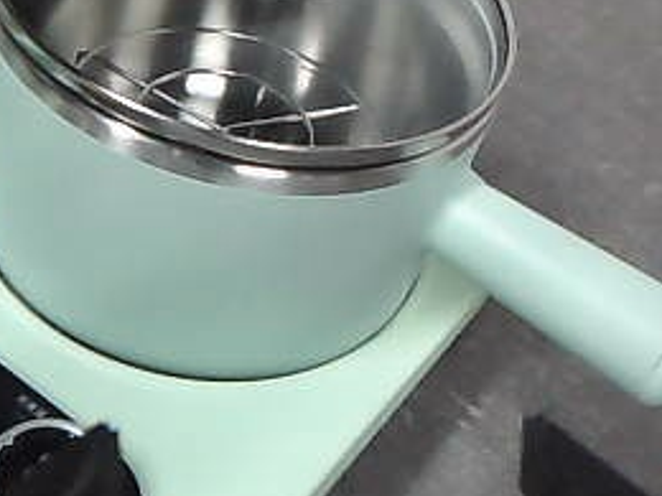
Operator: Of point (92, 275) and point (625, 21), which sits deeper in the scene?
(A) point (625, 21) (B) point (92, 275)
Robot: (A) point (625, 21)
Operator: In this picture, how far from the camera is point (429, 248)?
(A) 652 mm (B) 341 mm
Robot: (B) 341 mm
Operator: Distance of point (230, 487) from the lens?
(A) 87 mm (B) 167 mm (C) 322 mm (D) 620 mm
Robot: (C) 322 mm
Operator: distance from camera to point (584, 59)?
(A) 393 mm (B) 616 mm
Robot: (B) 616 mm
